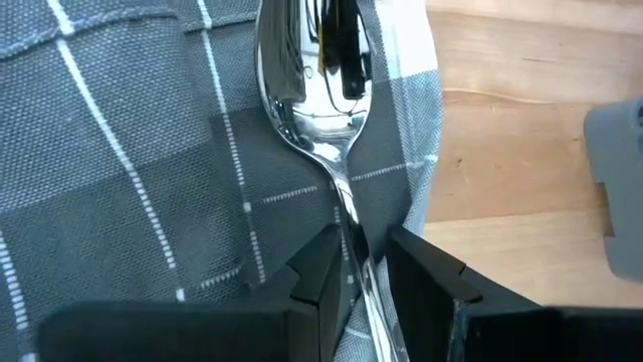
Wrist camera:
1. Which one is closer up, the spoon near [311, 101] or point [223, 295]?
Point [223, 295], by the look of it.
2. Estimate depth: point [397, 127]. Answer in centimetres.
Roughly 12 centimetres from the viewpoint.
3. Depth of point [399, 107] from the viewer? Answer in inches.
Approximately 5 inches.
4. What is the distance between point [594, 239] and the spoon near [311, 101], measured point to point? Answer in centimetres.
That's roughly 14 centimetres.
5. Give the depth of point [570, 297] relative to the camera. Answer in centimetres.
It's 14 centimetres away.
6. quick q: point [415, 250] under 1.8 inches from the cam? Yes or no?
No.
